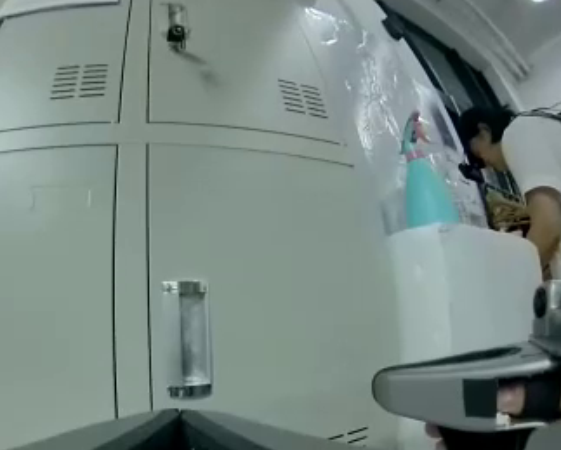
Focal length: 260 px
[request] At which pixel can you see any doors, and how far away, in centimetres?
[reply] (270, 271), 26.1 cm
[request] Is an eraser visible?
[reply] no
